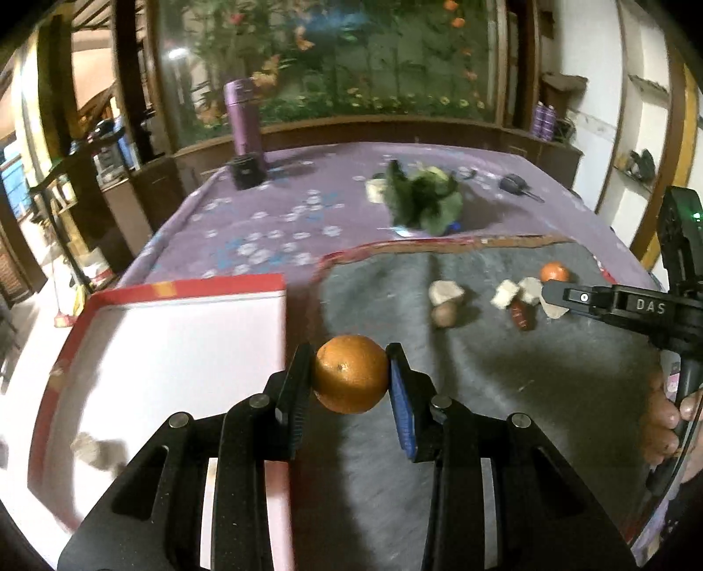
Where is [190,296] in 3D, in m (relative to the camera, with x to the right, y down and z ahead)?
(-0.164, 0.009, 0.248)

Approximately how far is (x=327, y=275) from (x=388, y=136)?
1.221 metres

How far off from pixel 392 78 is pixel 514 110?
32.71 inches

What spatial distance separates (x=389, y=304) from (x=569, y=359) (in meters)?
0.184

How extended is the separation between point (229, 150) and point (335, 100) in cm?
58.8

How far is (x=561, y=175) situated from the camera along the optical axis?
118.9 centimetres

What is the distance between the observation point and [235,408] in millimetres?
72

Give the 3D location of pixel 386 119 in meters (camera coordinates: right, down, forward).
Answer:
(0.188, -0.821, 1.139)

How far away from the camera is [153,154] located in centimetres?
112.2

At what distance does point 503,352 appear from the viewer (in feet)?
0.643

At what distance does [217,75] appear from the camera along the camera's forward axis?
3.023ft

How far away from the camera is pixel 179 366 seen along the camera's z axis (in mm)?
195

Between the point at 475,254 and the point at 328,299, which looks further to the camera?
the point at 475,254

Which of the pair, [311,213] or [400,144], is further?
[400,144]

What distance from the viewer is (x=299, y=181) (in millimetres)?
488

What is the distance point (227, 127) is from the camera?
43.15 inches

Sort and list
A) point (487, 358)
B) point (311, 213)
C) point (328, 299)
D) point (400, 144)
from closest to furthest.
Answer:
point (487, 358) < point (328, 299) < point (311, 213) < point (400, 144)

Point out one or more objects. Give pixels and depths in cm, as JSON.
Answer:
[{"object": "orange", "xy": [350, 374], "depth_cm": 9.8}, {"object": "red-rimmed tray", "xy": [176, 289], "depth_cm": 24.2}]
